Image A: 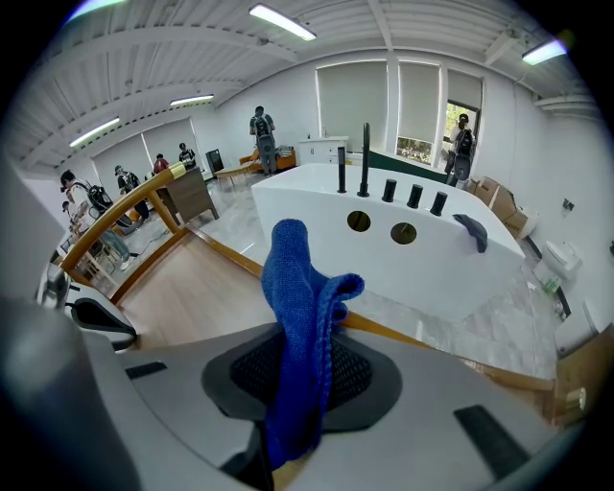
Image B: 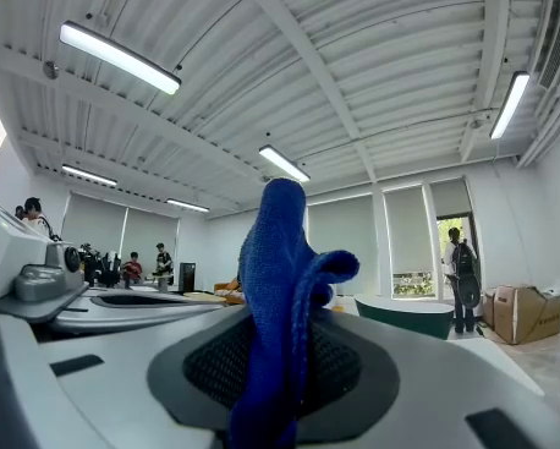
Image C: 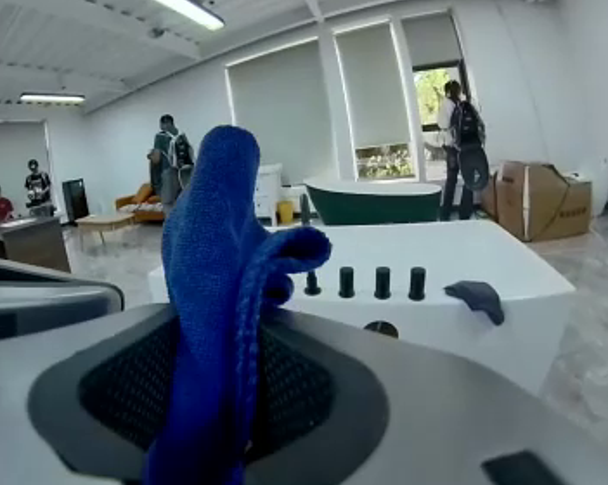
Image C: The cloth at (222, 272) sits 92 millimeters from the camera.
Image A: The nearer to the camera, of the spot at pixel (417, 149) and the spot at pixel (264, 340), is the spot at pixel (264, 340).
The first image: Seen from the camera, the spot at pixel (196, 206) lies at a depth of 1571 millimeters.
